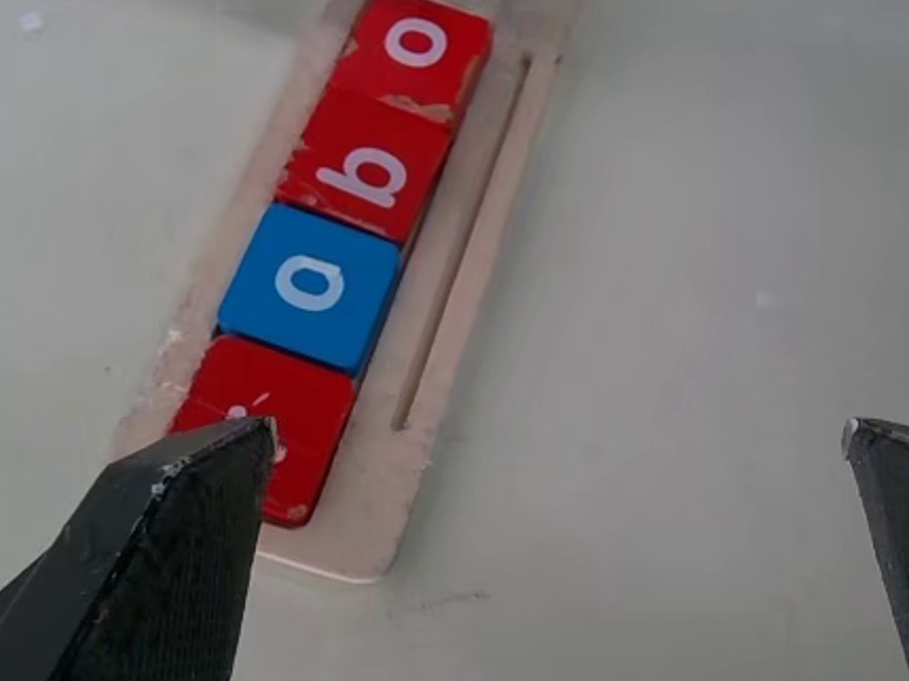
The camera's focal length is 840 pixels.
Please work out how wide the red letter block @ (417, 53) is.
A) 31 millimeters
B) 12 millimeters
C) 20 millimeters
A
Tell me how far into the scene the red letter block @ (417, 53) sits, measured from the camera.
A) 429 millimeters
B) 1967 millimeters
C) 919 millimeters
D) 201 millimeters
D
